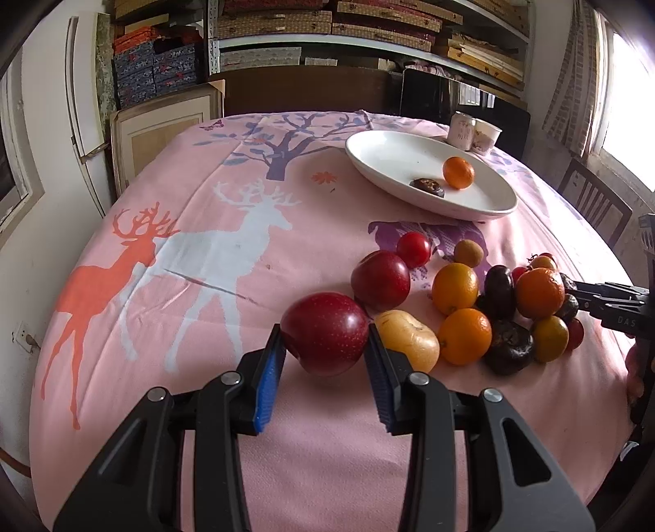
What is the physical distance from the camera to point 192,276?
0.177 meters

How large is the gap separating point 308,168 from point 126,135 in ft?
4.002

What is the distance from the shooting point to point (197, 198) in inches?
9.89

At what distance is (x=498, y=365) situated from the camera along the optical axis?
12.8 centimetres

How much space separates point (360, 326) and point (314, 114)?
1.932ft

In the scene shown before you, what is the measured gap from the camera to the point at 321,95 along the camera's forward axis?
0.994m

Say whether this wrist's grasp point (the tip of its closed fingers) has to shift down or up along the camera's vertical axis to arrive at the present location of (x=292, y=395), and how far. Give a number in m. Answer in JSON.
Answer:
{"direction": "down", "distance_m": 0.034}

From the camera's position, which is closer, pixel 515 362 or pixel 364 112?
pixel 515 362

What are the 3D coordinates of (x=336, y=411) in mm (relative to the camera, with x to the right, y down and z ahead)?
(7, 76, 120)

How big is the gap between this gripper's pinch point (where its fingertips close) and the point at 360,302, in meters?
0.051

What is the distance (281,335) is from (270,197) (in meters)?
0.190

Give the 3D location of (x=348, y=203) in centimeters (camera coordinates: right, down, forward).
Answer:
(2.6, -7.1, 26.1)

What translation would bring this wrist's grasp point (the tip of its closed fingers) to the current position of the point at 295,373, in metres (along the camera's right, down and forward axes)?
(-0.016, 0.024, 0.003)

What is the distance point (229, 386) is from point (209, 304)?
10.4 cm

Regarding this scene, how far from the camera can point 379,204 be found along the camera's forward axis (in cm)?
26.5

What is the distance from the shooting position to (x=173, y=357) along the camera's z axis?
5.04 inches

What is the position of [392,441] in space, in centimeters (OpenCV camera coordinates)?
(3.6, 9.1, 10.8)

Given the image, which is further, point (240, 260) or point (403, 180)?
point (403, 180)

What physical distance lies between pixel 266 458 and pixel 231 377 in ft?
0.202

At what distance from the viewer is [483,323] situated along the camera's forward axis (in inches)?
5.14

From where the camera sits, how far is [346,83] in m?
0.963

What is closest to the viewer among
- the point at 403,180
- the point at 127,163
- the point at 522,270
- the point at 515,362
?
the point at 515,362

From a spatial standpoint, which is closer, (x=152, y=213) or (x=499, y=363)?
(x=499, y=363)

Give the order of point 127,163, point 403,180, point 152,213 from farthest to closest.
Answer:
point 127,163 → point 403,180 → point 152,213

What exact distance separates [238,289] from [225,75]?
1.224 metres

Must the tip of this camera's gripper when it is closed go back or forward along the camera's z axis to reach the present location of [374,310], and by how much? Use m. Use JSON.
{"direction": "forward", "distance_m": 0.036}

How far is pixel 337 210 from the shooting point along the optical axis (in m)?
0.251
